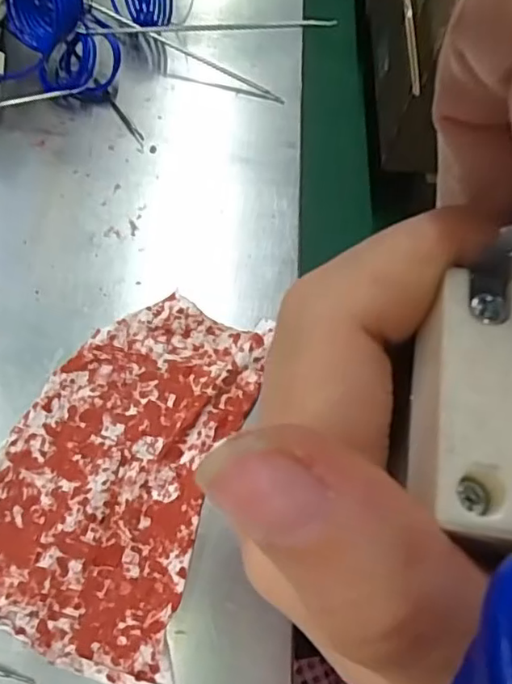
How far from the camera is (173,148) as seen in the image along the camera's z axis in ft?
1.281

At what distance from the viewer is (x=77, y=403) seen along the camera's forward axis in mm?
313

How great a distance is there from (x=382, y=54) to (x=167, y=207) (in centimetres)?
97.9

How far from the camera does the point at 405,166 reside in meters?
1.134

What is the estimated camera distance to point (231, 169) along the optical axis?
1.294 ft

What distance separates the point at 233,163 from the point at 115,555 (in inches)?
10.27

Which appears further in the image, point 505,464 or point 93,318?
point 93,318

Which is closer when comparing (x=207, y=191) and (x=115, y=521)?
(x=115, y=521)

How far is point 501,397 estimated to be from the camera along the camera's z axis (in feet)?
0.249

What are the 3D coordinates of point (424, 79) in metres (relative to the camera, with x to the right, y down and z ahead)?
(0.265, -0.416, 0.997)

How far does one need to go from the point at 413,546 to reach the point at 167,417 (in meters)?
0.259

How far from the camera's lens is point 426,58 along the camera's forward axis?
3.202 ft

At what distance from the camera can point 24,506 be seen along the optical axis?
28.6 cm

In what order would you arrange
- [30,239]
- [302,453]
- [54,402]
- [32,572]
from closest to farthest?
[302,453]
[32,572]
[54,402]
[30,239]

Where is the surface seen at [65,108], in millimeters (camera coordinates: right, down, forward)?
(-131, -157, 394)

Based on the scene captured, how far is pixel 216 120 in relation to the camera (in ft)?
1.346

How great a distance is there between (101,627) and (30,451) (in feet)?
0.324

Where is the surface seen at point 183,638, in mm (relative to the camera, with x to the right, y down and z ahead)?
(-36, 149, 274)

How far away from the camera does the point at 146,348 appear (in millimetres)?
333

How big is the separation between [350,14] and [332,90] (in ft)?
0.833

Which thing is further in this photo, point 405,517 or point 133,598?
point 133,598

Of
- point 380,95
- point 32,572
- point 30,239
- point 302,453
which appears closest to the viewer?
point 302,453

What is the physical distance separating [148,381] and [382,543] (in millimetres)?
271
